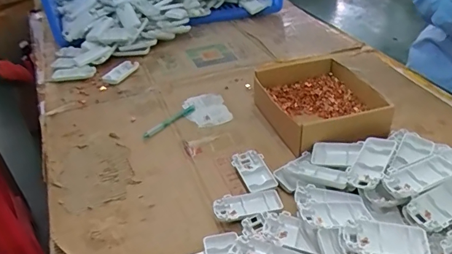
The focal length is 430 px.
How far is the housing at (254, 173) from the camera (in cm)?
68.4
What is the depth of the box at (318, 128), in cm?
79.3
